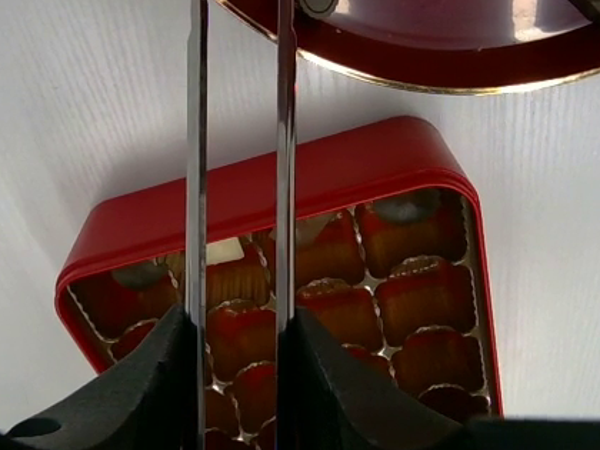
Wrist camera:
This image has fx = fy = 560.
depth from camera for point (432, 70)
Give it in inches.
9.1 inches.
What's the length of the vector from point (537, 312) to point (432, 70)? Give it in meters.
The distance is about 0.167 meters.
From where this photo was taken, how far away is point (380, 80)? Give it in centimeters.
Its depth is about 22.4 centimeters.
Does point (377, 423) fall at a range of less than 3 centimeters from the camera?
nope
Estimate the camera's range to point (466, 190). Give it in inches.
About 8.5 inches from the camera.
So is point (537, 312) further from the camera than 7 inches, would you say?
yep
